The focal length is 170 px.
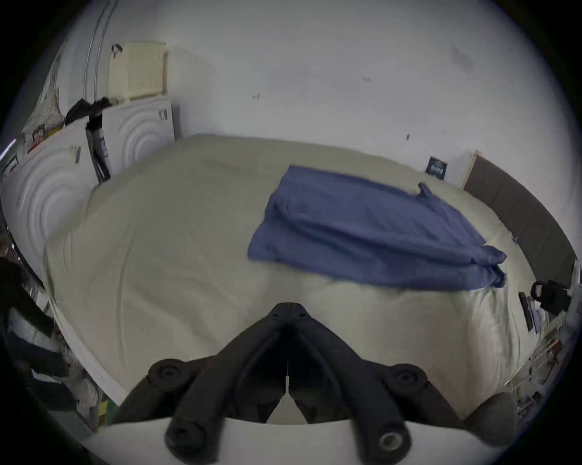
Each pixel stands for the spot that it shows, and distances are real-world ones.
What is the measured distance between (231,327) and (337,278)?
143 millimetres

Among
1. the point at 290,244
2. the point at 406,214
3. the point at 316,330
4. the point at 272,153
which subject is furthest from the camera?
the point at 272,153

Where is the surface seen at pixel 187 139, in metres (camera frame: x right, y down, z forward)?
(-0.636, -0.574, 0.827)

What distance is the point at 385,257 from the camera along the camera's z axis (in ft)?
0.81

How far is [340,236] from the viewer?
271 mm

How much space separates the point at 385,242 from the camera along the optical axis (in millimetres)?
254

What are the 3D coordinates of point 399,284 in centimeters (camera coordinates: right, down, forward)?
(15.8, 7.5, 21.3)

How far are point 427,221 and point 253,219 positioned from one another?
1.336 ft

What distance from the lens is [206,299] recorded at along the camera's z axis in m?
0.18

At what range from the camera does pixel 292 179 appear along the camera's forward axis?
412 mm

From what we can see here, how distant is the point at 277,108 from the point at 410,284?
42.75 inches

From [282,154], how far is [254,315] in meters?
0.59

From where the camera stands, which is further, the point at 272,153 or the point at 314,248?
the point at 272,153

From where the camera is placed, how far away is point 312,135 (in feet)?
3.07

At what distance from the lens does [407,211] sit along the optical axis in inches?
14.11

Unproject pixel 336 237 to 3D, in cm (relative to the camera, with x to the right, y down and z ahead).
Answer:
(7.3, 0.7, 26.9)

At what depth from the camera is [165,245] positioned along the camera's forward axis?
0.735 feet

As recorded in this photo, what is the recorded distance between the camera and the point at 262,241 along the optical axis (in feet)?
0.83

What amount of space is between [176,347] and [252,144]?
0.83 m

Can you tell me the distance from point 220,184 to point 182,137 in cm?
114.2

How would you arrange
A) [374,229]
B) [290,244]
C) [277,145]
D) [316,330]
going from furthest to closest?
1. [277,145]
2. [374,229]
3. [290,244]
4. [316,330]

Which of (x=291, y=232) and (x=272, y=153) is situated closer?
(x=291, y=232)

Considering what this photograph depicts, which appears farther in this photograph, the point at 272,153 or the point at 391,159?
the point at 391,159
